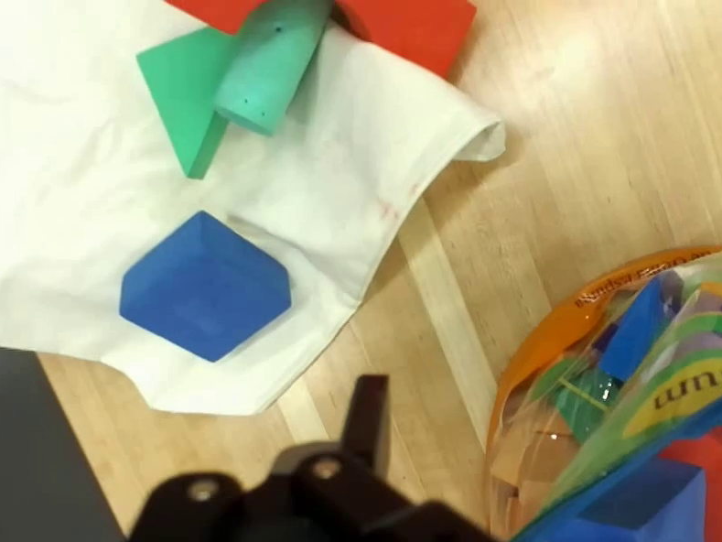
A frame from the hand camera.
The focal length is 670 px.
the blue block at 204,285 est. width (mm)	83
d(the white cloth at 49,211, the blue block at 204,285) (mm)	111
